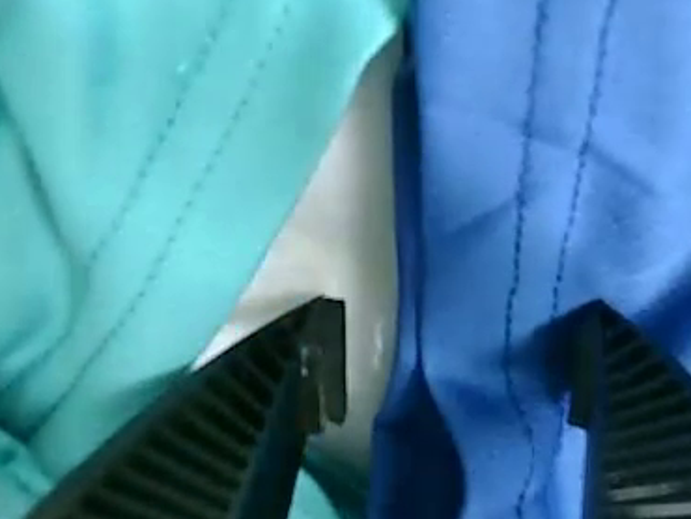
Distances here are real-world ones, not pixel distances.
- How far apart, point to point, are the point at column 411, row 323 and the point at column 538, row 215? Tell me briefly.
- ~2.6 cm
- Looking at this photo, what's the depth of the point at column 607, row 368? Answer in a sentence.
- I'd estimate 10.7 cm.
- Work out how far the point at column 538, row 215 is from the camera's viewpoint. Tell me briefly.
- Around 11.6 cm.
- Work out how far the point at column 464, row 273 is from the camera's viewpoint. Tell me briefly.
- Somewhere near 12.1 cm.
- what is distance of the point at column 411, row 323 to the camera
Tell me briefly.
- Close to 12.7 cm.
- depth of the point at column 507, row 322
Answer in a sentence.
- I'd say 12.4 cm.
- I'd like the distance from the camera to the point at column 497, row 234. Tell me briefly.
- Roughly 11.8 cm from the viewpoint.
